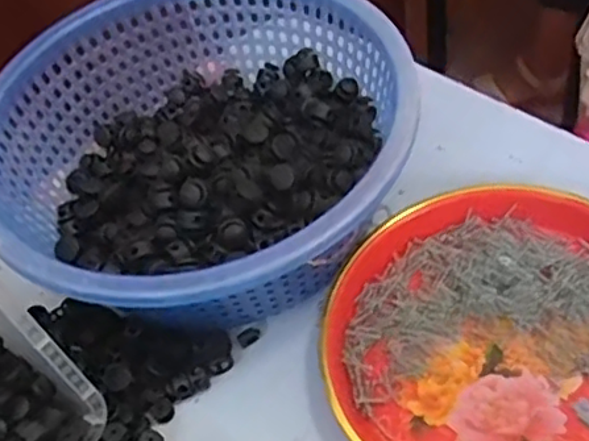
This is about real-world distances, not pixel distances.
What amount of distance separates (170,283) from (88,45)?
246mm

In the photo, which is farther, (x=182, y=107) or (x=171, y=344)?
(x=182, y=107)

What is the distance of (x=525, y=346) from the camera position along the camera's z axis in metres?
0.442

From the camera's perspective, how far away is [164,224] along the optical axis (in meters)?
0.458

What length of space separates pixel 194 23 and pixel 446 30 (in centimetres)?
128.3

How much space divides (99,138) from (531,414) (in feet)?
1.204

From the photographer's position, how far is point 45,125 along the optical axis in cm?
55.3

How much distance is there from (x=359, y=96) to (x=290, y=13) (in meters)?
0.087

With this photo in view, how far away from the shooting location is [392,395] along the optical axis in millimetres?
438

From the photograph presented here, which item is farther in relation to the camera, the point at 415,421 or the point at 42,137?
the point at 42,137

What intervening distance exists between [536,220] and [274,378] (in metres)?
0.204

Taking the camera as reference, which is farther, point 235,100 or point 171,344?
point 235,100

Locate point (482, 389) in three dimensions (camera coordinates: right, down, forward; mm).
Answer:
(112, 100, 431)

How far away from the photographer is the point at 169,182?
0.496m

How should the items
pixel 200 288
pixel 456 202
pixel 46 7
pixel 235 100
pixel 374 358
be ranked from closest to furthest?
pixel 200 288 < pixel 374 358 < pixel 456 202 < pixel 235 100 < pixel 46 7

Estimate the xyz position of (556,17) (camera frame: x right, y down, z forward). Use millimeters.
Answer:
(520, -402, 1471)

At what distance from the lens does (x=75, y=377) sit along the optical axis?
1.386 feet

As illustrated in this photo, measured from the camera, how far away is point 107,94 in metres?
0.588

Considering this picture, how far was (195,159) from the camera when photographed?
483 millimetres

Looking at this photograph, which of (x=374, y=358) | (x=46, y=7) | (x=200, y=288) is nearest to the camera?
(x=200, y=288)

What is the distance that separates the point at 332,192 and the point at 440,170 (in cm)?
14.8

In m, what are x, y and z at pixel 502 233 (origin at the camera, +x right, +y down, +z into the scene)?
(0.141, 0.009, 0.497)

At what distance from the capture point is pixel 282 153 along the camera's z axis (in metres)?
0.479
